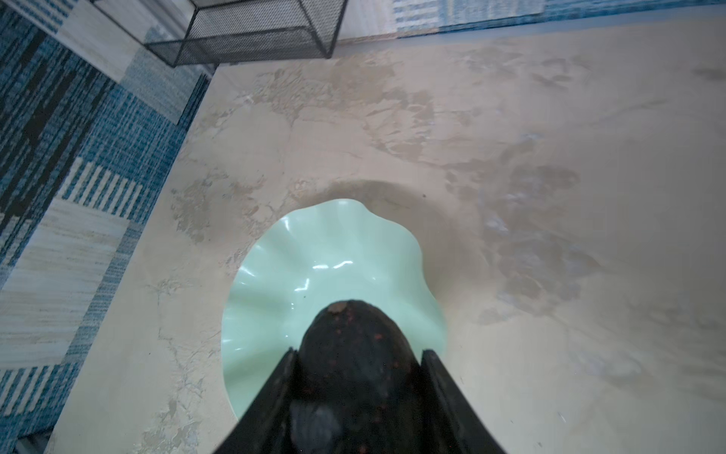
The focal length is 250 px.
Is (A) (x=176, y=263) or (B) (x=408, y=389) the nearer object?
(B) (x=408, y=389)

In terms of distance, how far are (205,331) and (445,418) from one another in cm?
38.4

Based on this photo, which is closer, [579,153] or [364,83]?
[579,153]

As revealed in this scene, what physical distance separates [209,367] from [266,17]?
511 millimetres

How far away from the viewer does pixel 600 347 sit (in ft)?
0.710

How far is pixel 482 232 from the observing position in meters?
0.274

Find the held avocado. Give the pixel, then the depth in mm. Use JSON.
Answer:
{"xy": [353, 346], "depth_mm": 82}

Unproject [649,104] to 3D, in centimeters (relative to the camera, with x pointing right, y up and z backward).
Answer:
(29.4, 11.3, -25.8)

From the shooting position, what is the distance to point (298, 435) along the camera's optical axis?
73 mm

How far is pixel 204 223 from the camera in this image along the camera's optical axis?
1.375 ft

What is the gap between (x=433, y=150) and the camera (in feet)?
1.055

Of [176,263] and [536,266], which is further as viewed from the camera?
[176,263]

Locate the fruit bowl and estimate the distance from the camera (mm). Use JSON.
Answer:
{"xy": [271, 271], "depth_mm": 297}

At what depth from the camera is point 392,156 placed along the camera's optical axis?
1.112 feet

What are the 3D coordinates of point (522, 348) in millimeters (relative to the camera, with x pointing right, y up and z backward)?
(149, -106, -234)

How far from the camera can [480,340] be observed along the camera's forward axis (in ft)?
0.807

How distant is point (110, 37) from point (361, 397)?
670 millimetres

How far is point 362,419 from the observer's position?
6.9 centimetres

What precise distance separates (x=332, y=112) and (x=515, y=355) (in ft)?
1.215
